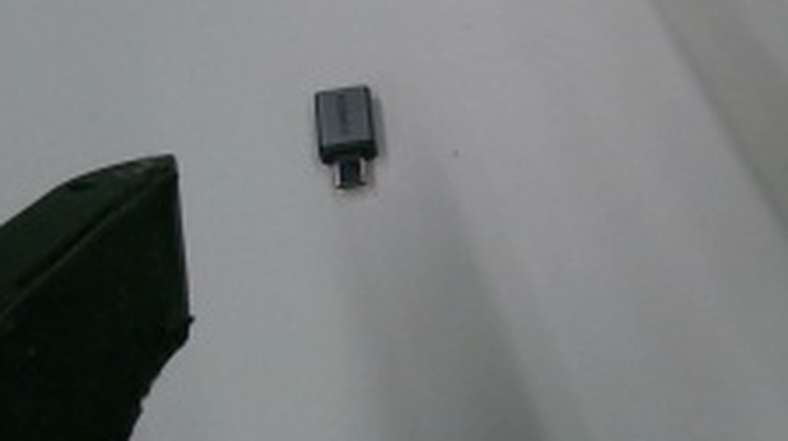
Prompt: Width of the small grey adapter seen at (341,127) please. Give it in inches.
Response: 0.6 in

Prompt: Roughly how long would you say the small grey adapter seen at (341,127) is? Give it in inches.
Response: 1.0 in

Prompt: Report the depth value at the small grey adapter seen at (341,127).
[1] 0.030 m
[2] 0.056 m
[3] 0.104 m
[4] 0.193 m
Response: [4] 0.193 m

